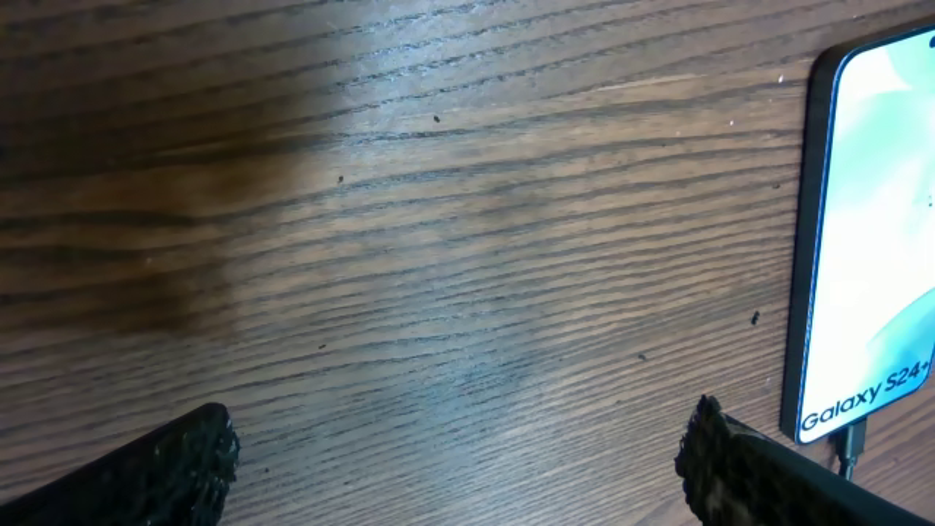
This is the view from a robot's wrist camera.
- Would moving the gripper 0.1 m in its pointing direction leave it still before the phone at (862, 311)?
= no
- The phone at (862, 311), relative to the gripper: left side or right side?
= right
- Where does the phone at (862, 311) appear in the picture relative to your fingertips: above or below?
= above
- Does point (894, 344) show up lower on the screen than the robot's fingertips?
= no
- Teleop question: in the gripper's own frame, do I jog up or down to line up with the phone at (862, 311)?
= down
